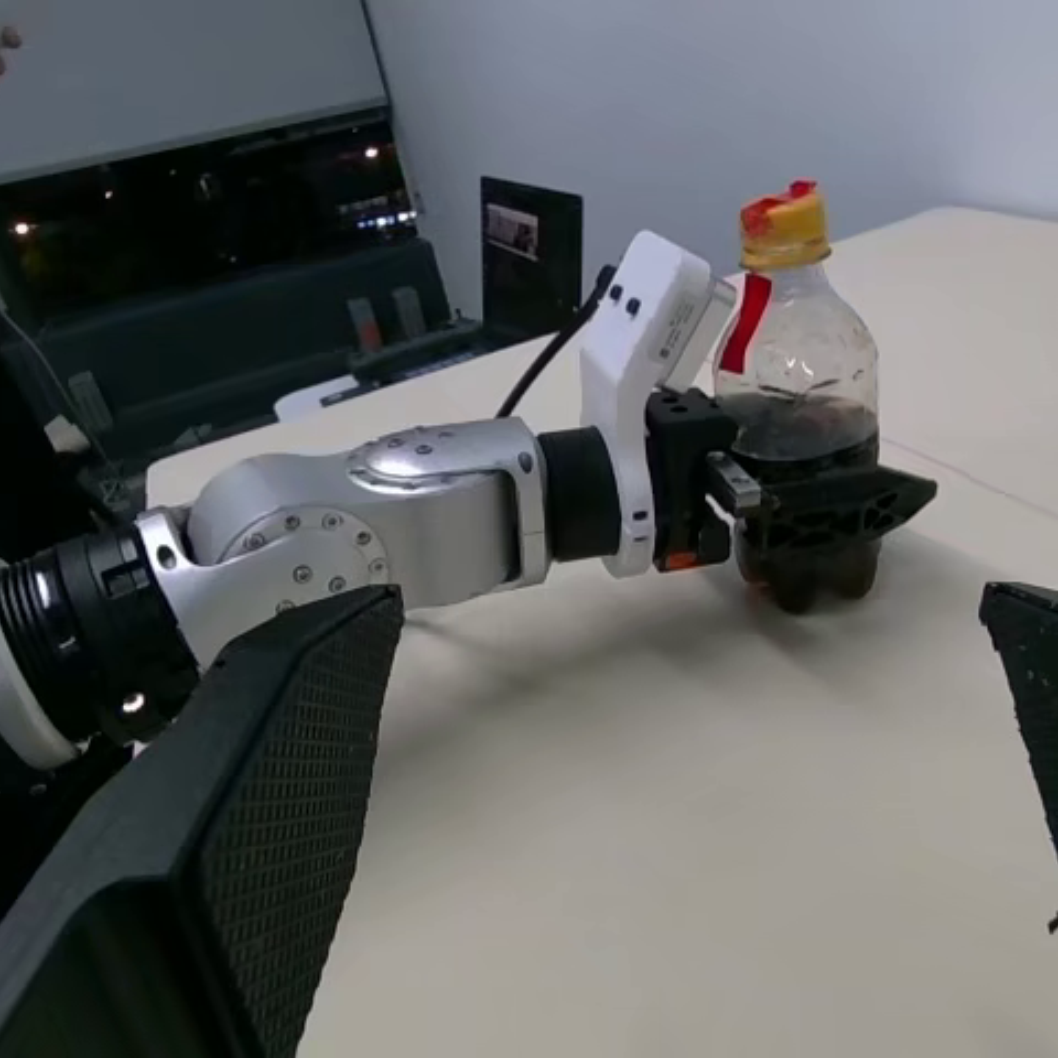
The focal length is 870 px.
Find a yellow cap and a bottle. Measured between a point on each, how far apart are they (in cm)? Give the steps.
Yellow cap: pixel (781, 225), depth ≈ 29.7 cm
Bottle: pixel (796, 375), depth ≈ 31.7 cm
Difference across the image ≈ 4.9 cm
Depth difference = 31.7 - 29.7 = 2.0 cm
Straight-line distance = √(difference across the image² + depth difference²) = √(4.9² + 2.0²) = 5.3 cm
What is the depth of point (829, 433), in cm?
32.2
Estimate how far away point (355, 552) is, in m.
0.27
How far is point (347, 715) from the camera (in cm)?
8.4
